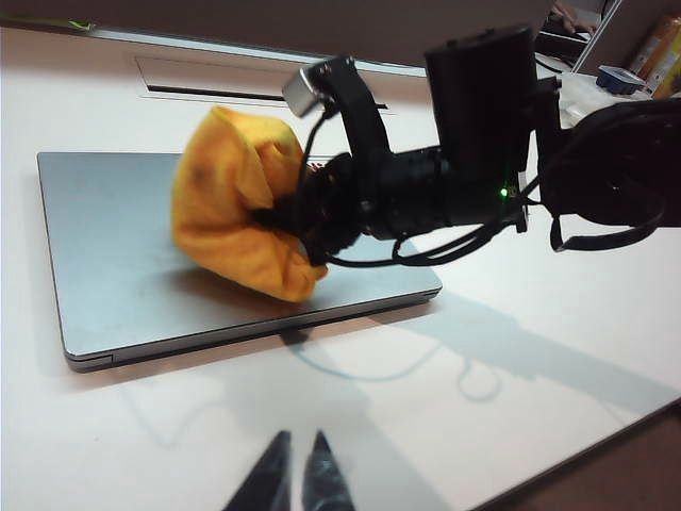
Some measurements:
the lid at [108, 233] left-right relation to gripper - Left
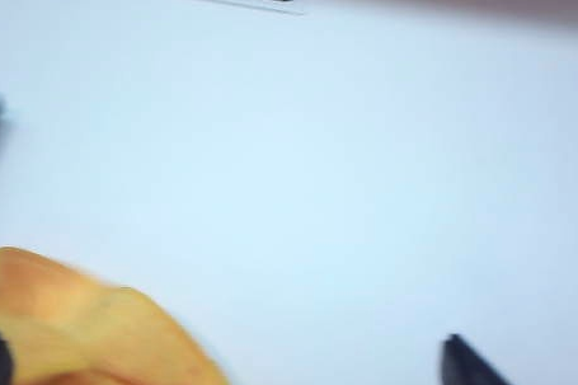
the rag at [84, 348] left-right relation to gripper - Left
